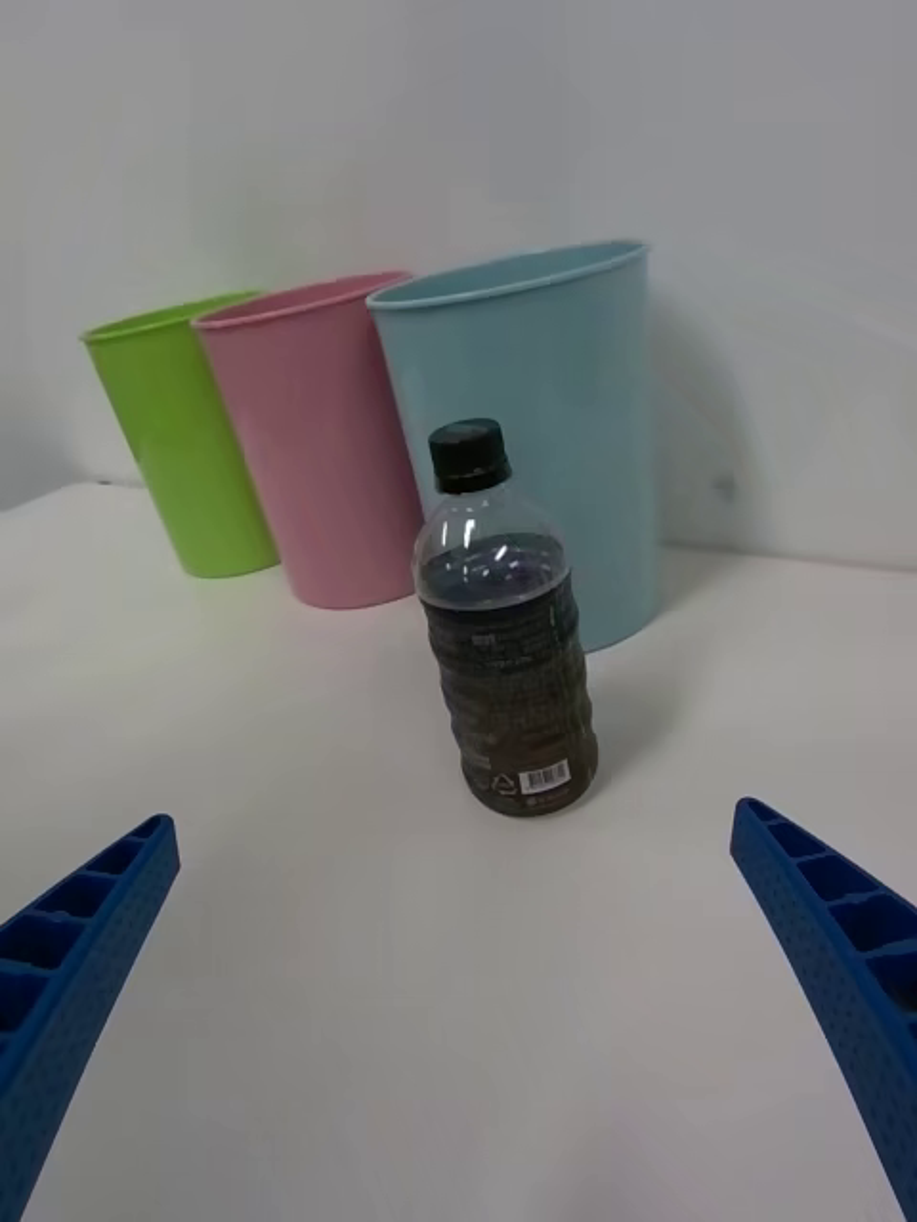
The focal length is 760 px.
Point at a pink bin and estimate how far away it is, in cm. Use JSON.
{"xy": [323, 440], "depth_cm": 52.0}
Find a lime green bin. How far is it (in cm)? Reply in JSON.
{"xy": [180, 434], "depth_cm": 62.0}
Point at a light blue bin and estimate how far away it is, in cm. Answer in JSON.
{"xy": [537, 430], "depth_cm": 40.3}
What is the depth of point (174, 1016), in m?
0.305
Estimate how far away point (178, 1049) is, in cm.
29.2
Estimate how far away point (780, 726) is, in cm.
38.5
